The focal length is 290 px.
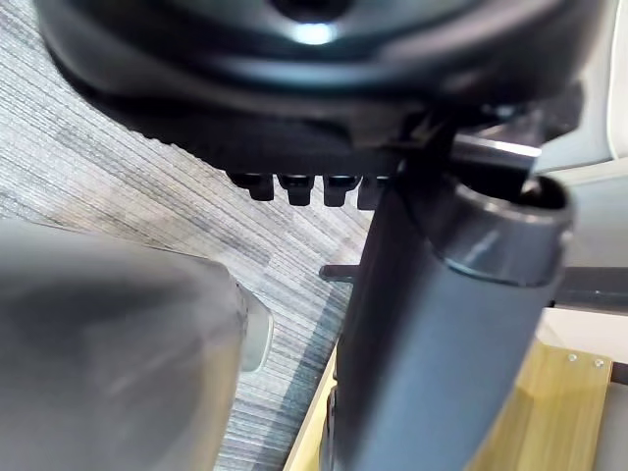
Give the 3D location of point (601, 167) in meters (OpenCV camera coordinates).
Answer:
(0.454, -0.138, 0.475)

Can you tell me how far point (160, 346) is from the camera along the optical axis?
3.79 inches

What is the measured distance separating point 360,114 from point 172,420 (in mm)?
102

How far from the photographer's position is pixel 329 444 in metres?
0.068

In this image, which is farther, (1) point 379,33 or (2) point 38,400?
(2) point 38,400

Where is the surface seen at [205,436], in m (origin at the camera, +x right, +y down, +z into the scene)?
(-0.043, 0.066, 0.104)

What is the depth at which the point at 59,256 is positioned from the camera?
0.294 feet

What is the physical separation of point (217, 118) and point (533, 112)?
0.162 ft

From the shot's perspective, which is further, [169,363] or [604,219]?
[604,219]

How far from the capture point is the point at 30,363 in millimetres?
89

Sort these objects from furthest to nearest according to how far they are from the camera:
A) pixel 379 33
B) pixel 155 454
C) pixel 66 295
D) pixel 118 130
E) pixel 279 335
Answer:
1. pixel 279 335
2. pixel 118 130
3. pixel 155 454
4. pixel 66 295
5. pixel 379 33

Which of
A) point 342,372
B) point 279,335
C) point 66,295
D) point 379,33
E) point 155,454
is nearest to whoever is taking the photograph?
point 379,33

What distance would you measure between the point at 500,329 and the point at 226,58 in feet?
0.181

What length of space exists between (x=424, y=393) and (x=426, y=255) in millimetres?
23

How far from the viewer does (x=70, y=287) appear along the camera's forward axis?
0.270ft

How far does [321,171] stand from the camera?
0.197 feet

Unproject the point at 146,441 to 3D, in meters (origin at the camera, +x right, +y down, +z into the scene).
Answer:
(-0.060, 0.064, 0.097)

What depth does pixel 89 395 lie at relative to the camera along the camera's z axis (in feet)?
0.328

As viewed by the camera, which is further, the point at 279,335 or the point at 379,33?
the point at 279,335

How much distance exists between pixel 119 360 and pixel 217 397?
0.044 m

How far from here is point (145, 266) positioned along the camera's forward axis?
0.112 meters

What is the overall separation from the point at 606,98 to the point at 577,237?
9.94 inches

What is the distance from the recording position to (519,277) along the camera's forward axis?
0.133 ft
